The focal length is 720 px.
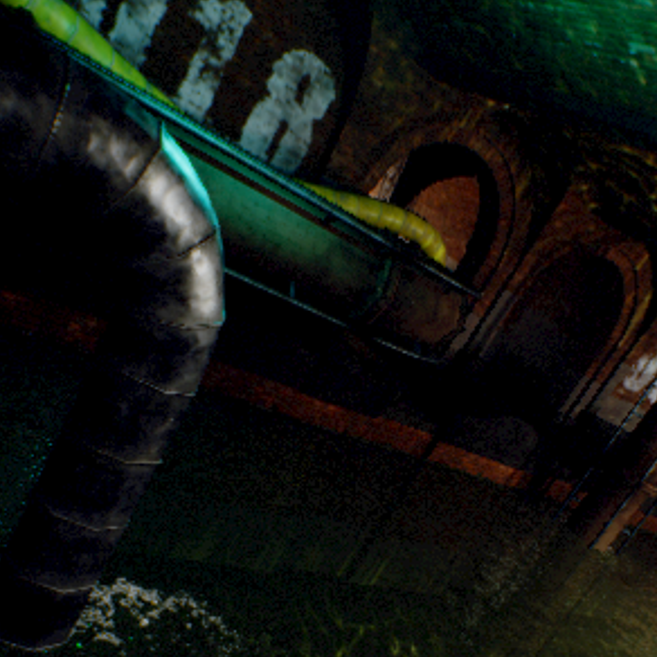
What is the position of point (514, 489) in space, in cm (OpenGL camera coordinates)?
(407, -354, -1507)

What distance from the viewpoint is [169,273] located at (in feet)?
13.1

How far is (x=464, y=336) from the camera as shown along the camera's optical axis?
612 inches

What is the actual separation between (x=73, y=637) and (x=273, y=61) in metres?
8.92

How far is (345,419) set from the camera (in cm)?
1220

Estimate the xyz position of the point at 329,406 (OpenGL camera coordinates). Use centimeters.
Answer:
(5, -135, -1193)

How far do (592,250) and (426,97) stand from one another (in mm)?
6338

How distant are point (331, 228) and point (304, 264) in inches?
20.4

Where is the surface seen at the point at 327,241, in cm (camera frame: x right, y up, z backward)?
(2, 90, -848)

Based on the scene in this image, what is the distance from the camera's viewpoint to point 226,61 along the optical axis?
37.6ft

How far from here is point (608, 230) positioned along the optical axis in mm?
14765

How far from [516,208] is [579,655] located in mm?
11846

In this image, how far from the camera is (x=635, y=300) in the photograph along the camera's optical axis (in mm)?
17530

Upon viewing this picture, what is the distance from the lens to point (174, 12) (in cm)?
1095

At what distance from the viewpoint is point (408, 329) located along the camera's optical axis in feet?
31.5

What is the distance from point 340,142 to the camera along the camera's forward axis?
12424mm

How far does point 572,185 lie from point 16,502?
35.2 ft
